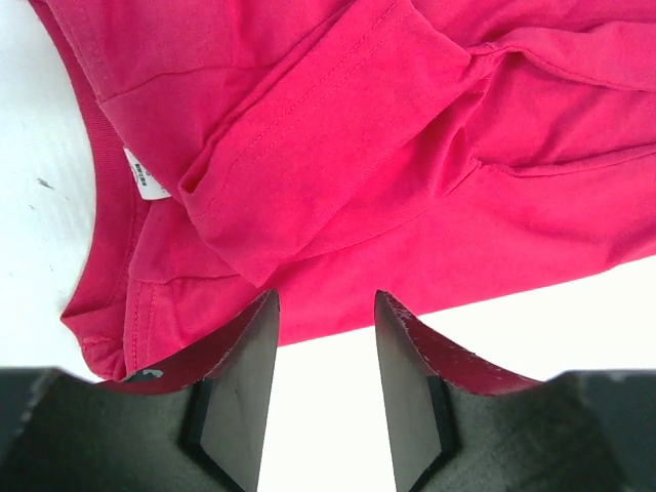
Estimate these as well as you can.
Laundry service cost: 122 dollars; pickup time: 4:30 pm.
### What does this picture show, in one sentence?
It shows a bright red piece of clothing lying loosely folded on a white surface, with your gripper's fingers in the foreground.

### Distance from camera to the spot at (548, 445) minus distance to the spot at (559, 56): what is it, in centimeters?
-19

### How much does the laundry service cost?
The laundry service costs 122 dollars.

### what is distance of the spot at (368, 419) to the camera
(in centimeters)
29

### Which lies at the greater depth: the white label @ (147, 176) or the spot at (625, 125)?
spot at (625, 125)

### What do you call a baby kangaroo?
A baby kangaroo is called a joey.

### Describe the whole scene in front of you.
A crumpled pinkish-red garment lies on a white surface, with folds and stitched seams visible and a small white tag showing on the left. Two dark gripper fingers with reddish edges reach in from the bottom of the view.

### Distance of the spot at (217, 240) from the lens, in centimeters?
21

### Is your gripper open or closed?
Your gripper is open.

